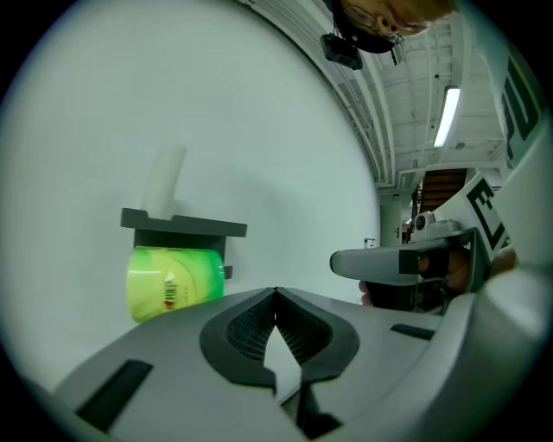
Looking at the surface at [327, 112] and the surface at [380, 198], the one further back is the surface at [380, 198].
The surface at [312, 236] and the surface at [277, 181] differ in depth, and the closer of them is the surface at [277, 181].
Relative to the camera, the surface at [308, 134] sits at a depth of 52.2 centimetres.
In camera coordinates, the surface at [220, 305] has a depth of 7.1 centimetres.
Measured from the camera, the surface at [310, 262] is 50.4 centimetres away.
